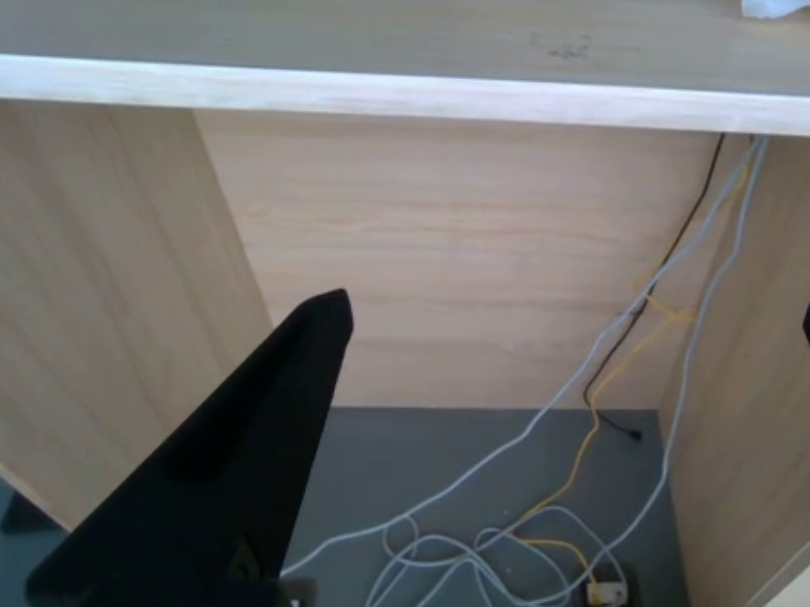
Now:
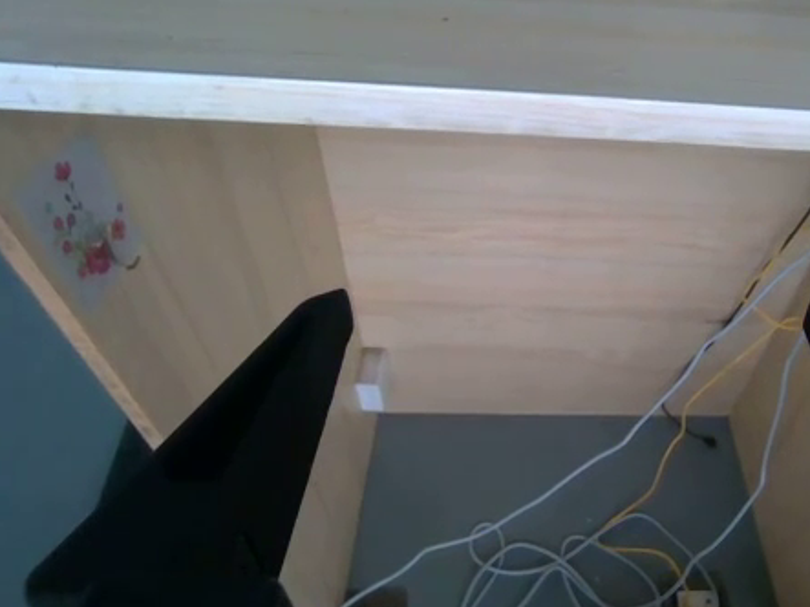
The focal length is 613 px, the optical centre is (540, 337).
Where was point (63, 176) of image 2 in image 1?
out of view
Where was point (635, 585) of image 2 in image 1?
[545, 577]
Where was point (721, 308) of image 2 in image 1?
[629, 299]
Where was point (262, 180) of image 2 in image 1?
[107, 166]
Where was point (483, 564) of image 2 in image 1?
[394, 555]
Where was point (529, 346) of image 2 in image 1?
[444, 338]
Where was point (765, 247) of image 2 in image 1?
[664, 237]
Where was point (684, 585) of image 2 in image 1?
[591, 577]
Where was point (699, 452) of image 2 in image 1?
[624, 445]
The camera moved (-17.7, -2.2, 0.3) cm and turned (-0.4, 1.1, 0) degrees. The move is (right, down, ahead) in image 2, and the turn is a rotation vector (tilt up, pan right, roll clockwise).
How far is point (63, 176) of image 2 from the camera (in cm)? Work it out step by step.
Same point in image 1: out of view, so can't triangulate
Depth ≈ 33.2 cm
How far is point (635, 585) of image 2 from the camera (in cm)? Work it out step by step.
Same point in image 1: (545, 577)
Lens distortion: small
Without the rotation = (545, 577) rotated by (0.4, -1.1, 0) degrees = (533, 572)
Shift in x = 533 - 635 = -102 px
Pixels from centre = 533 - 540 = -7 px
Depth = (focal length × move right - pixels from centre × move ahead) / shift = (613 × (-17.7) - (-7) × 0.3) / (-102) = (-10850.1 - (-2.1)) / (-102) = -10848 / (-102) = 106.4 cm
